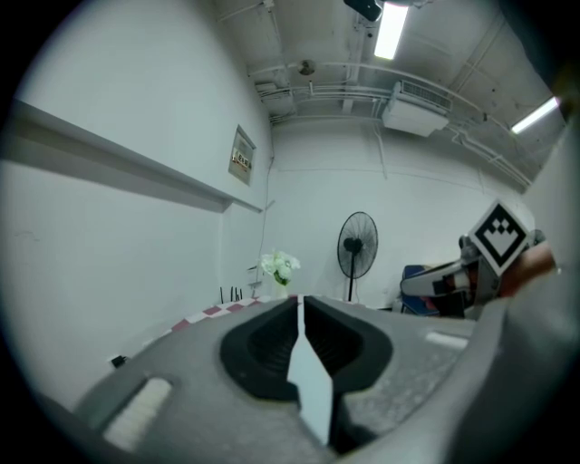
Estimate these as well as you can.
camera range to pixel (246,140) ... 1.32 meters
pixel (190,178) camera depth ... 0.73 meters
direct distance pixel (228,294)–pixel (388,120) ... 2.95 meters
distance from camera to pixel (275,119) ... 1.78 meters
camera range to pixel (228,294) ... 1.21 meters
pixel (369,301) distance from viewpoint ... 1.65 meters
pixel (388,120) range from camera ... 1.40 meters
